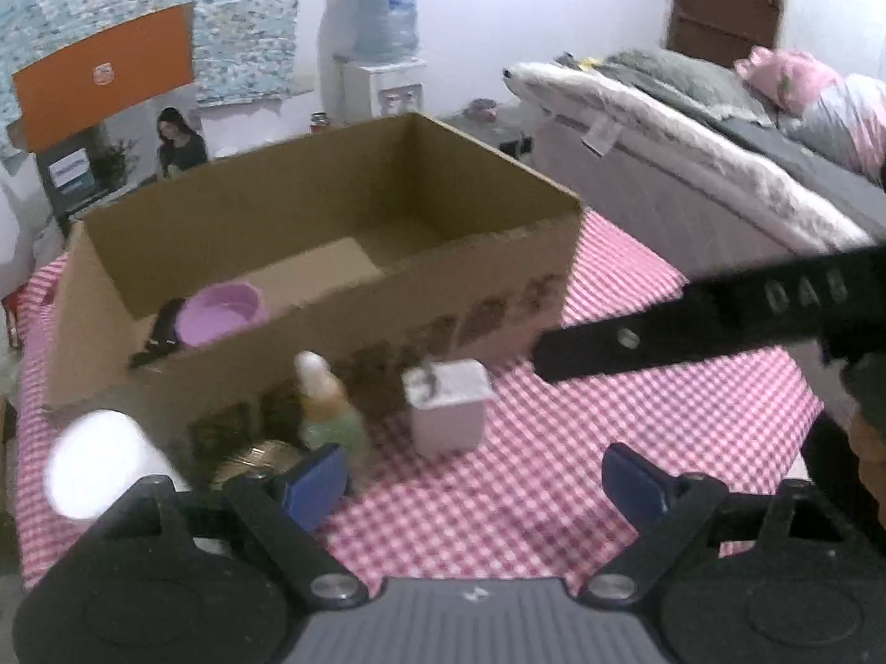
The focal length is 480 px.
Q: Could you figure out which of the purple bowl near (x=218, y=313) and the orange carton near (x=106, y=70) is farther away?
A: the orange carton
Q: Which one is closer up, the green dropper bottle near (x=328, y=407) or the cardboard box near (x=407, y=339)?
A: the green dropper bottle
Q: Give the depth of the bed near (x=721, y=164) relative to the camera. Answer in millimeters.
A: 545 millimeters
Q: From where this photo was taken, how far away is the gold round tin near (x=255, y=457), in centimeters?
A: 21.6 centimeters
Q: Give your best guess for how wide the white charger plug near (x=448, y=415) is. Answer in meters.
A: 0.044 meters
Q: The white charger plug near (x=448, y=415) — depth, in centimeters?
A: 25.1 centimeters
